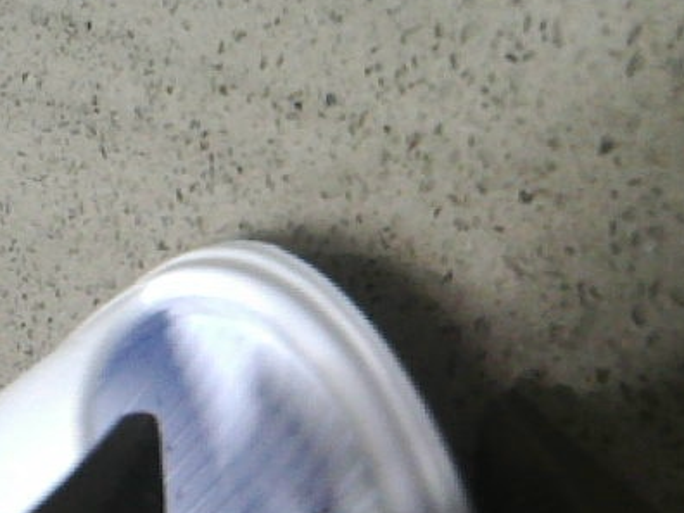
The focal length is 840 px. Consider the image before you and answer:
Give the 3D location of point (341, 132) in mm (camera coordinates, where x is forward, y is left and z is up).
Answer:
(156, 0, 23)

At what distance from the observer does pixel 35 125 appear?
229 mm

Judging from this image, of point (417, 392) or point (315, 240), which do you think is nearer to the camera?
point (417, 392)

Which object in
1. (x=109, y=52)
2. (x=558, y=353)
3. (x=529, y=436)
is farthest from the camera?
(x=109, y=52)

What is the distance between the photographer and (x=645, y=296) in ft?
0.39

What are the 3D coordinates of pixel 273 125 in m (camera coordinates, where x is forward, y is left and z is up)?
(0.168, 0.014, 0.026)

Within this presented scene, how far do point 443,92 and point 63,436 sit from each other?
9.9cm

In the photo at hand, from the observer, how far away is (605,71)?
0.406ft

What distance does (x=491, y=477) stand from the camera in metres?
0.11

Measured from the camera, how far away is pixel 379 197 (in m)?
0.15

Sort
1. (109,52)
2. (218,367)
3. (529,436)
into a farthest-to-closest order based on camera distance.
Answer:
(109,52) > (218,367) > (529,436)

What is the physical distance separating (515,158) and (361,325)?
38 mm

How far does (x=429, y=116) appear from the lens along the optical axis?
0.14 metres

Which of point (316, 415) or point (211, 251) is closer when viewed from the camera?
point (316, 415)

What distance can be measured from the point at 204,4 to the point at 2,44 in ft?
0.30

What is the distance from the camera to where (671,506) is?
114 mm

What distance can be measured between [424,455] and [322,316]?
3.0 centimetres

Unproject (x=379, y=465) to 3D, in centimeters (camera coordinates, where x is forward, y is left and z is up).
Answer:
(13.2, -0.6, -3.2)

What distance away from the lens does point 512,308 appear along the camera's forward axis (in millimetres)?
130

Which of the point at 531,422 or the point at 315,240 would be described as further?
the point at 315,240

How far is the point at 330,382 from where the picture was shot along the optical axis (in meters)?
0.14

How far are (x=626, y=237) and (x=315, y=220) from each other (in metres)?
0.06

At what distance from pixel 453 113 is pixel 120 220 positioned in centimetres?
9.4
